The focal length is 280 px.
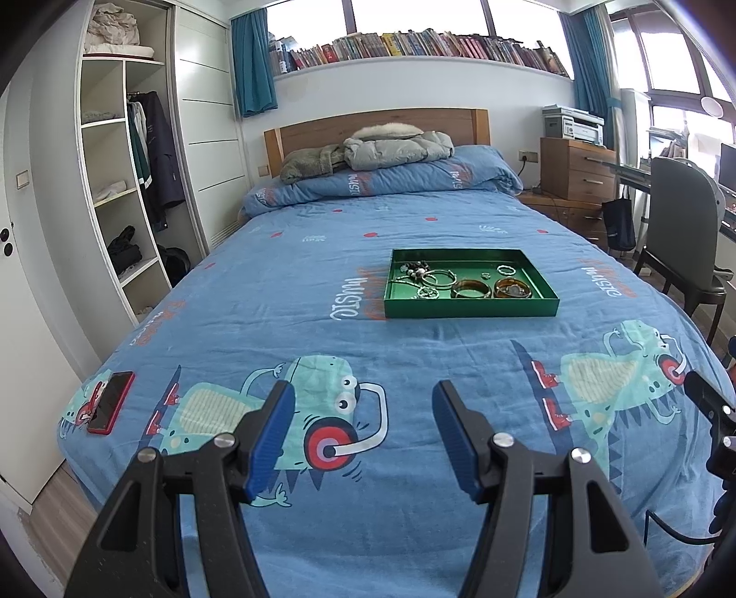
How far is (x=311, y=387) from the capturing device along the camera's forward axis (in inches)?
14.15

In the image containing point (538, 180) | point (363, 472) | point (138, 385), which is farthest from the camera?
point (538, 180)

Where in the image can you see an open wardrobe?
(124, 184)

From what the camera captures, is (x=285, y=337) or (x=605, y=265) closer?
(x=285, y=337)

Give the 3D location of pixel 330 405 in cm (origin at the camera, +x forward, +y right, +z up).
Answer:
(33.3, -4.1, -11.7)

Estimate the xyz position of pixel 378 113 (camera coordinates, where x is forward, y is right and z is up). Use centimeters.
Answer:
(154.6, 9.2, 130.4)

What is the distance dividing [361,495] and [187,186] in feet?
5.401

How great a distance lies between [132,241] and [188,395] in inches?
48.45

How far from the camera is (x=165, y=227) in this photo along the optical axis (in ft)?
4.321

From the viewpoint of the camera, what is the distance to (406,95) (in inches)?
59.11

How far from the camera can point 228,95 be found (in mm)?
1434

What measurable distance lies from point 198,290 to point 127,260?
732 mm

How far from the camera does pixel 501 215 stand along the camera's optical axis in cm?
94.1

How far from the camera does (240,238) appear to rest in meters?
1.074

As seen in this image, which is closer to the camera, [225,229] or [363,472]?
[363,472]

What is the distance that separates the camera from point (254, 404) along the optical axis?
1.129ft

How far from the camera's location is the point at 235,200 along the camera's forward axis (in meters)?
1.719

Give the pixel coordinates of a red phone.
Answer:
(111, 403)

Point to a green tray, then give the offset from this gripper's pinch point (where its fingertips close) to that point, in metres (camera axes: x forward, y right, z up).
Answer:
(469, 307), offset (0.290, 0.165, 0.039)

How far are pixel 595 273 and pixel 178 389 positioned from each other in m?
0.889
